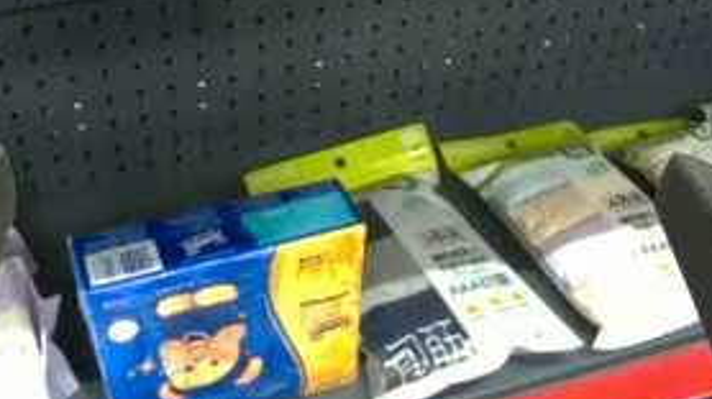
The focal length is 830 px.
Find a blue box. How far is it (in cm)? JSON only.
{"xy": [218, 310], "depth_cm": 46.8}
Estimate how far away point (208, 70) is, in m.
0.651
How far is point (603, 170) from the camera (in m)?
0.676
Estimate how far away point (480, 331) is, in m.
0.544
